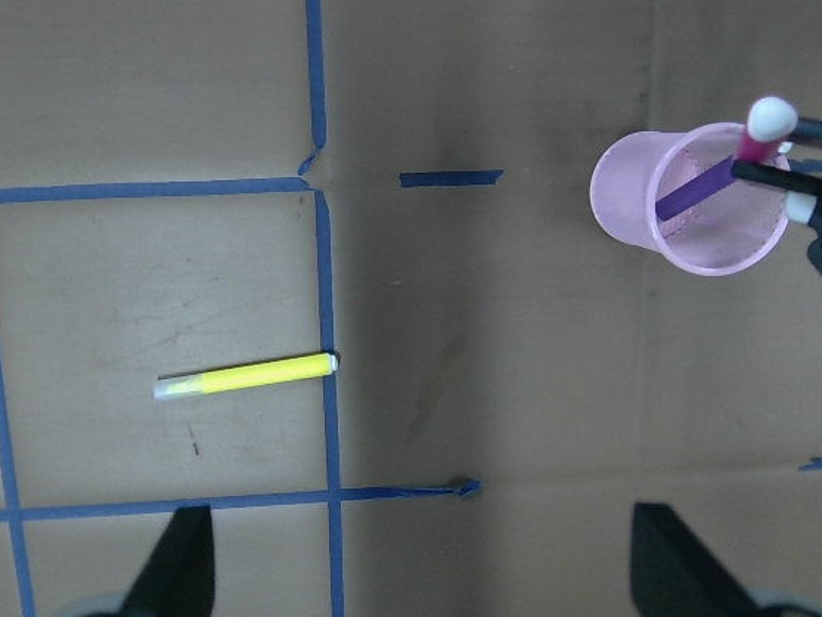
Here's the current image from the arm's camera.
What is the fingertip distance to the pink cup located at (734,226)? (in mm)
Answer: It's 371mm.
